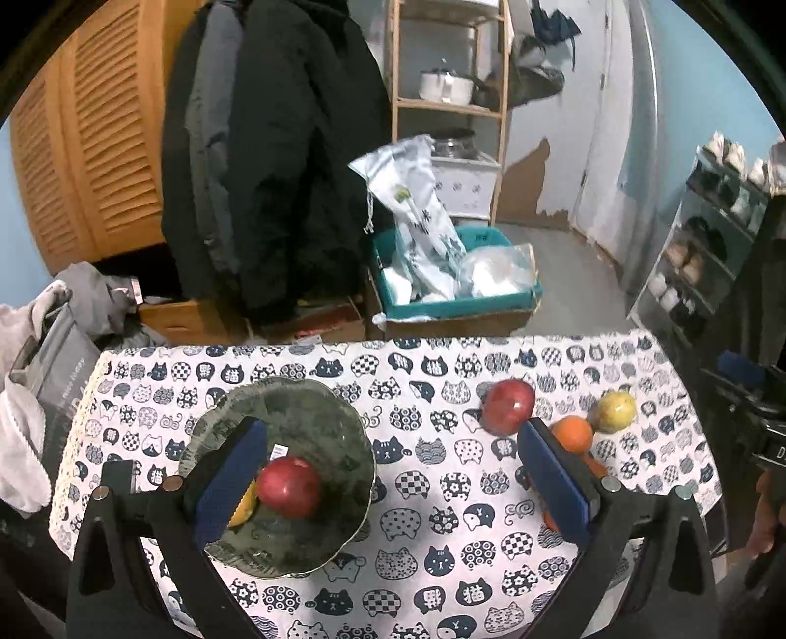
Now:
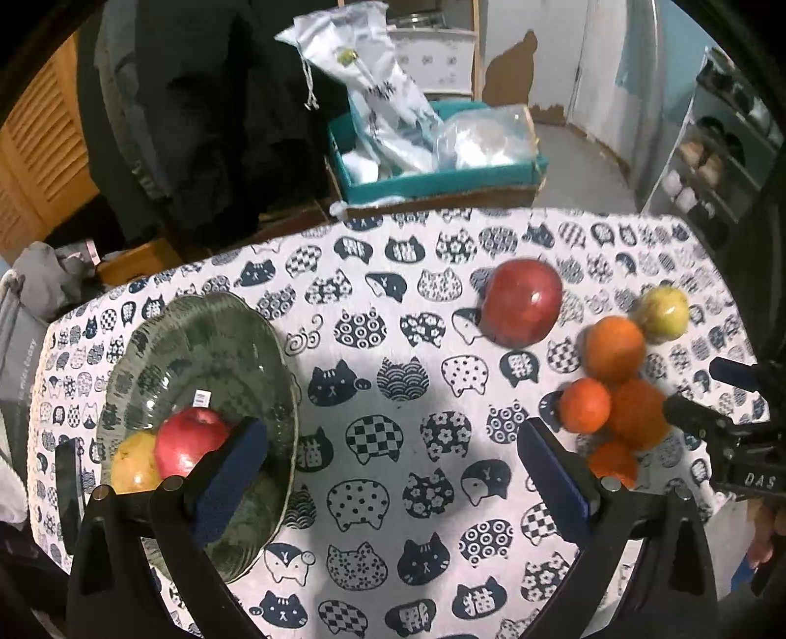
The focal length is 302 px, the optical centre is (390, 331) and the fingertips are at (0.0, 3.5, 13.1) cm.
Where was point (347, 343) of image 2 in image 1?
[397, 426]
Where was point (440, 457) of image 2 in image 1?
[451, 500]
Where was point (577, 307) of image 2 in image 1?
[548, 409]
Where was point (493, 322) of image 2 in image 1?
[489, 420]
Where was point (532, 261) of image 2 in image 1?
[518, 381]
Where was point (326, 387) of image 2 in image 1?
[382, 452]
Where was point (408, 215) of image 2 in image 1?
[438, 340]
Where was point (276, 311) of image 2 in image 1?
[346, 399]
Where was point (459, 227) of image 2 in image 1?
[472, 352]
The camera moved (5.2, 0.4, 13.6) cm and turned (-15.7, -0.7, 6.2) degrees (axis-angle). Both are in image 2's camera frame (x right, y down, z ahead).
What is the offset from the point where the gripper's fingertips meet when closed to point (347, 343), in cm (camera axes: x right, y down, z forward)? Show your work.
Match in image 1: (397, 426)
Lens distortion: small
Without the rotation = (397, 426) rotated by (15.7, 0.7, -6.2) degrees = (406, 339)
Shift in x = 406 - 347 = 59 px
Pixels from centre = 406 - 390 = 16 px
Depth = (focal length × move right - pixels from centre × move ahead) / shift = (302 × 5.2 - 16 × 13.6) / 59 = (1570.4 - 217.6) / 59 = 1352.8 / 59 = 22.9 cm
Right of the camera = (x - centre x) × depth / focal length = (347 - 390) × 22.9 / 302 = -3.3 cm
Down from the camera = (y - centre y) × depth / focal length = (343 - 331) × 22.9 / 302 = 0.9 cm
Offset = (right, down, depth) - fingertips = (-3.3, 0.9, 22.9) - (0.0, 3.5, 13.1) = (-3.3, -2.6, 9.8) cm
If I closed now, would that point be between the fingertips? no
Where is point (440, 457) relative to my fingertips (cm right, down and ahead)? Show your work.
Match in image 1: (451, 500)
Lens distortion: too large to triangulate
Depth ≈ 19.9 cm
Right of the camera ≈ 3.5 cm
Down from the camera ≈ 8.9 cm
Offset = (right, down, depth) - fingertips = (3.5, 8.9, 19.9) - (0.0, 3.5, 13.1) = (3.5, 5.4, 6.8) cm
If I closed now, would that point be between the fingertips? no
